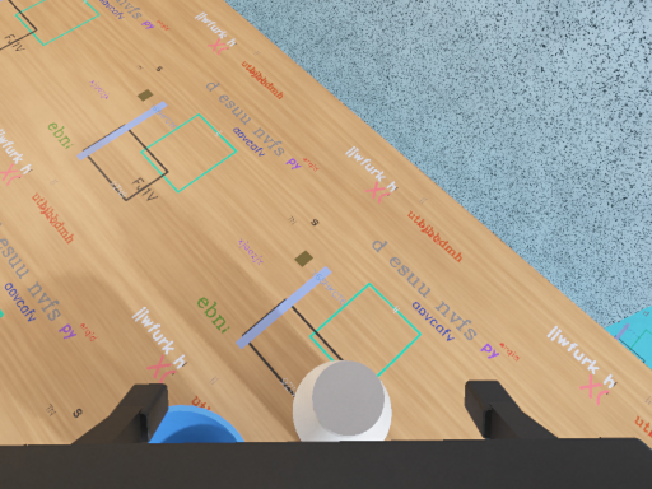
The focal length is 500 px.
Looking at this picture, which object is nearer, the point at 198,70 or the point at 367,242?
the point at 367,242

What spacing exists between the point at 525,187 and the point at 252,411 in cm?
63.5

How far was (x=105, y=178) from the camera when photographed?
424mm

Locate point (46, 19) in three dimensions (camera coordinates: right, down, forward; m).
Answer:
(-0.281, -0.226, 0.499)

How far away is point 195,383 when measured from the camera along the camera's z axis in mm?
355

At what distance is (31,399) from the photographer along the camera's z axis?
0.348 meters

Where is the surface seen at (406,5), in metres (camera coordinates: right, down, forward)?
(0.124, -0.365, 0.758)

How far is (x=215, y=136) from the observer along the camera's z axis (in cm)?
44.5

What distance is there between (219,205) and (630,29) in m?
0.475

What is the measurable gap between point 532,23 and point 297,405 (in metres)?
0.581

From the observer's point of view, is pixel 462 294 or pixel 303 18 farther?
pixel 303 18

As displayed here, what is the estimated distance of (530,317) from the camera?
382 millimetres

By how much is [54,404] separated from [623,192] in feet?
2.299

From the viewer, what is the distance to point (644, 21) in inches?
20.31

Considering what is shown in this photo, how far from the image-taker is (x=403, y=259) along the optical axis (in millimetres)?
400

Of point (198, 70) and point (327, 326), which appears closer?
point (327, 326)

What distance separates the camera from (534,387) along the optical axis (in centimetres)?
36.0

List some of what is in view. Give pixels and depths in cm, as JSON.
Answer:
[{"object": "bottle", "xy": [341, 404], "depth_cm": 20.4}]
